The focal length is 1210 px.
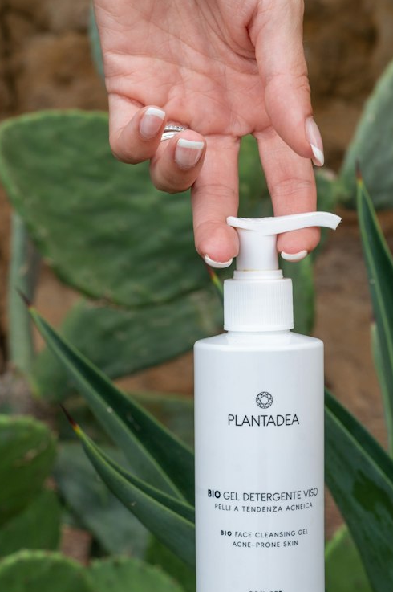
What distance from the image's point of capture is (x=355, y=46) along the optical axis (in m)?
2.42

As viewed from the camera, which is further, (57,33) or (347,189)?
(57,33)

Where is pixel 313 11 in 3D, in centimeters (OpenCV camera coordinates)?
(23, -56, 238)

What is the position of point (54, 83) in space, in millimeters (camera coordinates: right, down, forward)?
(-296, -441, 2554)

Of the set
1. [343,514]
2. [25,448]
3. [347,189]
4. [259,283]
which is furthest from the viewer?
[347,189]

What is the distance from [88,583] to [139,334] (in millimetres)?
502

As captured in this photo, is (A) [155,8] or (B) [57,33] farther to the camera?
(B) [57,33]

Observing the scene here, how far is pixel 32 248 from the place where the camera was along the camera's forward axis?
1895 millimetres

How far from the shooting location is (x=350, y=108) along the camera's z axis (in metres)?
2.46

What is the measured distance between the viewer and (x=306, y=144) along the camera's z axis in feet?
2.18

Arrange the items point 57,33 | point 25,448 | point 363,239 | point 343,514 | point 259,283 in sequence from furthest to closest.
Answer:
point 57,33
point 25,448
point 363,239
point 343,514
point 259,283

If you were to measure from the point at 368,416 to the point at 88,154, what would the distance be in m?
1.22

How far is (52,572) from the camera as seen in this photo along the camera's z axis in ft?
4.17

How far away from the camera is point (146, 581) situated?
4.05 ft

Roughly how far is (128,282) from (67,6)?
113 centimetres

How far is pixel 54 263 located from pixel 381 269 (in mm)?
728

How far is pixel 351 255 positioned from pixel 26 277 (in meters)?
0.90

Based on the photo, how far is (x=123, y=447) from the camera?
811 mm

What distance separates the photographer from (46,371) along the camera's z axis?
1709 millimetres

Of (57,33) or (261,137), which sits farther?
(57,33)

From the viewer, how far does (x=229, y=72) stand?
814 millimetres

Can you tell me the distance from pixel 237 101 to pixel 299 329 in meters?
0.68

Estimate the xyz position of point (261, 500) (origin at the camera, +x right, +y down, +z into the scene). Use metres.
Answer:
(0.03, 0.10, 0.59)
